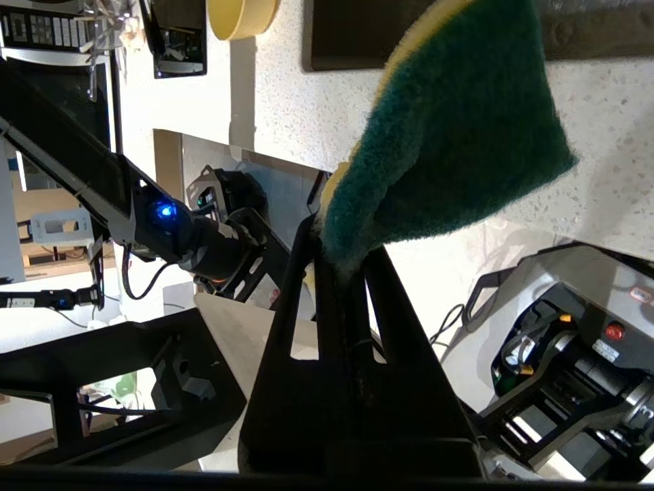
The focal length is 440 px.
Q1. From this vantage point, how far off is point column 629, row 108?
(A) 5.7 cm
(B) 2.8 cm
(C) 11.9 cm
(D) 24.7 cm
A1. (D)

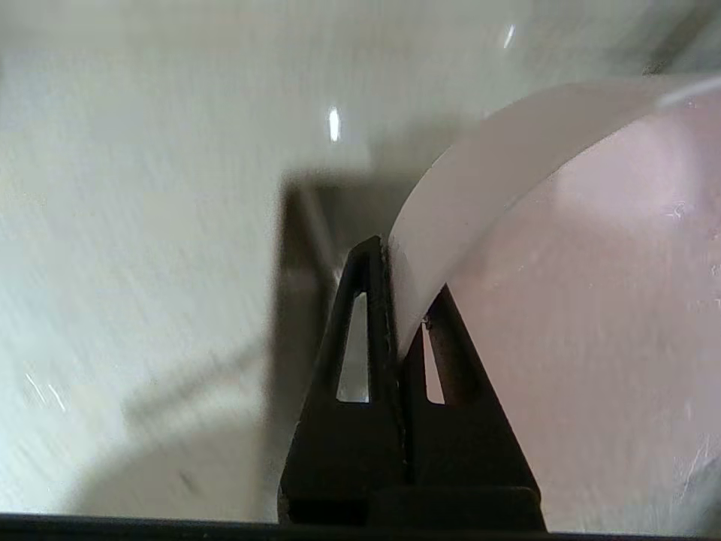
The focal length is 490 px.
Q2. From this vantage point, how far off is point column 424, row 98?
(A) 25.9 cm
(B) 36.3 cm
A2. (B)

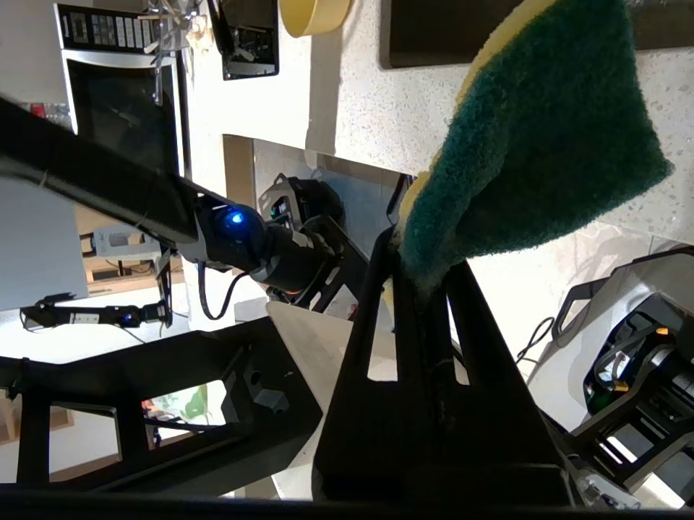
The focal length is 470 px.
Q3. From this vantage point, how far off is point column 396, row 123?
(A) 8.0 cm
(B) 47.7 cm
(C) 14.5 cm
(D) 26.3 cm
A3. (B)

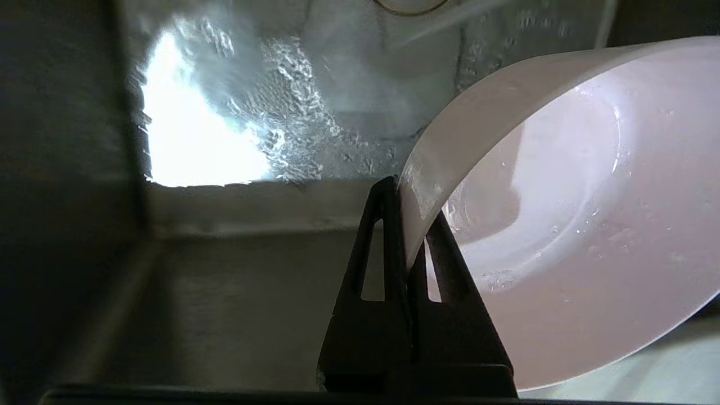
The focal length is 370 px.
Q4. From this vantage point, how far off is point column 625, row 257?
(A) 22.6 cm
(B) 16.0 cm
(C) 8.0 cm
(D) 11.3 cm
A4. (B)

